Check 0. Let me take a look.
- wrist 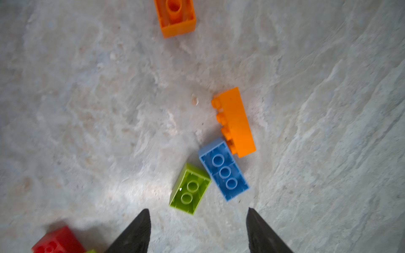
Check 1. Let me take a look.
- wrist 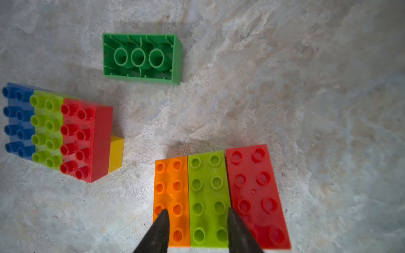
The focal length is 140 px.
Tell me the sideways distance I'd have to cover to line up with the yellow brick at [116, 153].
Measured sideways from the fingers, the position of the yellow brick at [116, 153] is 8.6 centimetres to the left.

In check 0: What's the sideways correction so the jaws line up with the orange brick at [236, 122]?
Taken left-right from the claw, the orange brick at [236, 122] is located 3.8 centimetres to the right.

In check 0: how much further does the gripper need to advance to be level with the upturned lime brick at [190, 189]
The gripper's remaining advance to be level with the upturned lime brick at [190, 189] is 5.8 centimetres.

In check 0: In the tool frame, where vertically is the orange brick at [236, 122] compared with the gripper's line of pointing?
In the gripper frame, the orange brick at [236, 122]'s up/down displacement from the approach line is 3.3 centimetres up.

